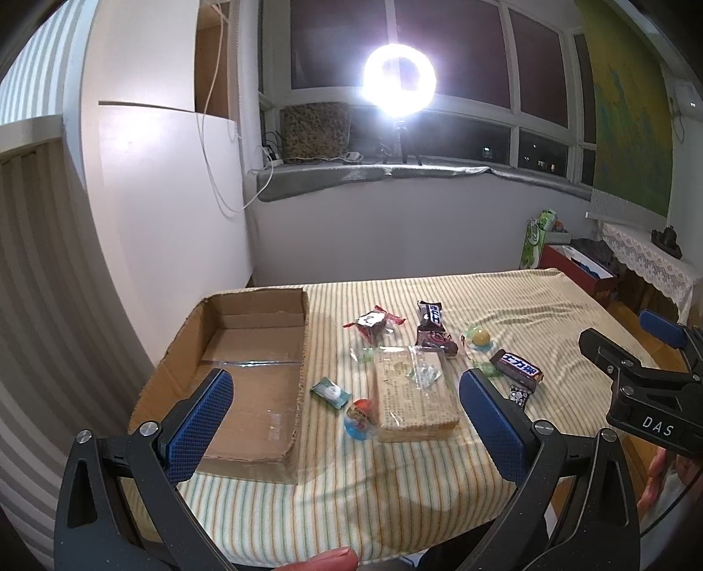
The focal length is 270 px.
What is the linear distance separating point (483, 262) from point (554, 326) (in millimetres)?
672

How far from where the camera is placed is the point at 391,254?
3.044ft

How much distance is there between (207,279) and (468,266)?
2.944ft

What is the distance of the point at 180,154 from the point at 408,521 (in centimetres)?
60.4

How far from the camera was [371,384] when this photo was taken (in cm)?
29.0

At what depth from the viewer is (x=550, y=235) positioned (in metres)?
0.824

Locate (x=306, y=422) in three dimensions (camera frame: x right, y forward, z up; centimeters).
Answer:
(-4.1, 25.3, -13.3)

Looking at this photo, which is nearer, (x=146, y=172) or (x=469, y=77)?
(x=146, y=172)

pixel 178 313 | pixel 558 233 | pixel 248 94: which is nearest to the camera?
pixel 178 313

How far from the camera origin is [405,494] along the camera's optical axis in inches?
7.04

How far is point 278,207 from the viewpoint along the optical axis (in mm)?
810

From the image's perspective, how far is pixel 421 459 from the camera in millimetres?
208

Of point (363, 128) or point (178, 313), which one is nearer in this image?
point (178, 313)

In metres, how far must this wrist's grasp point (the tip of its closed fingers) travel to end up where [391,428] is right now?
0.124

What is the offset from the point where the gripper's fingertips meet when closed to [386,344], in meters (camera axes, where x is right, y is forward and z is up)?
(0.054, 0.227, -0.035)

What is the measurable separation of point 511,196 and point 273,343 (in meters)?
0.970

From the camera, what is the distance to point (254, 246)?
0.865 m

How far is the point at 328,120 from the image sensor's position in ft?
4.034

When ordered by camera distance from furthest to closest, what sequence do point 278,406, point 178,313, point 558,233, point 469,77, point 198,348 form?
point 469,77 → point 558,233 → point 178,313 → point 198,348 → point 278,406

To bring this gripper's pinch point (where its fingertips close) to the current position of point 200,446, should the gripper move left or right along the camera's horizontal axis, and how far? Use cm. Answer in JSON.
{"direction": "left", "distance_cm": 4.8}

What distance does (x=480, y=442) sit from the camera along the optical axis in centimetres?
21.3

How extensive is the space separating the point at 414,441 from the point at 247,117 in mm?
967

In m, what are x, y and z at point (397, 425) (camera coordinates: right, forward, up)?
(0.045, 0.214, -0.116)

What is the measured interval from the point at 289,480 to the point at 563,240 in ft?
3.951

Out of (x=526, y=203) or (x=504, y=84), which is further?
(x=504, y=84)

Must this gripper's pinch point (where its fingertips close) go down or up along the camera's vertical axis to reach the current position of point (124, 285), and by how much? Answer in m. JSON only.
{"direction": "up", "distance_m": 0.043}

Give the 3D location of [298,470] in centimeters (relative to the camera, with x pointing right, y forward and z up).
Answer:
(-4.3, 20.5, -16.2)
